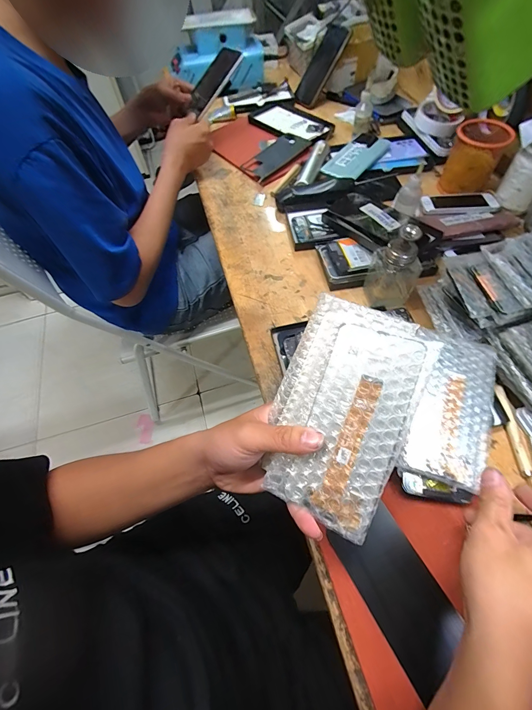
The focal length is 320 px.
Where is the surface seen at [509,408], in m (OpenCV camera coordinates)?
(0.288, 0.064, 0.380)

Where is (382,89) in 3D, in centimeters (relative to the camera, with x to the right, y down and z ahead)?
(26.0, -59.3, 71.7)

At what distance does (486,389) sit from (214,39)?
901mm

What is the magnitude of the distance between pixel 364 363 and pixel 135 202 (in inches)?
20.67

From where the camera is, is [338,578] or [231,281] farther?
[231,281]

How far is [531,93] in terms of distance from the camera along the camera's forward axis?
0.506 metres

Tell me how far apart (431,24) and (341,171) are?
38.0 cm

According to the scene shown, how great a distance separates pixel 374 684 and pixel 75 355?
128.7 cm

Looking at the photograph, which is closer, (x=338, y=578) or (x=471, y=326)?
(x=338, y=578)

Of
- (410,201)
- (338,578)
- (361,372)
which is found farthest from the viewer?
(410,201)

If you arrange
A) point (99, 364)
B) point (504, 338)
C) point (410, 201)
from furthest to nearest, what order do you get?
point (99, 364) → point (410, 201) → point (504, 338)

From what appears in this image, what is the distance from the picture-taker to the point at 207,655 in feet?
1.170

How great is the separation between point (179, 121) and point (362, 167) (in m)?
0.350

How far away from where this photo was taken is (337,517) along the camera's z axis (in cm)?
25.4

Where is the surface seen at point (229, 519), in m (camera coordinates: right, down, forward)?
(-0.056, 0.255, 0.497)

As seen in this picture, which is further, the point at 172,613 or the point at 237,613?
the point at 237,613

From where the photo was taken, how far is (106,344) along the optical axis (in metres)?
1.239

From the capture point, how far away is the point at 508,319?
0.358 meters

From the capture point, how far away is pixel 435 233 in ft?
1.617

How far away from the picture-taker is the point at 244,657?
0.373 meters

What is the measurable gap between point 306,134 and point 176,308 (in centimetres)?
47.9

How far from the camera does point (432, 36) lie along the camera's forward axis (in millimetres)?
252

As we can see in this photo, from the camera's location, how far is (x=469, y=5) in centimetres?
21.0
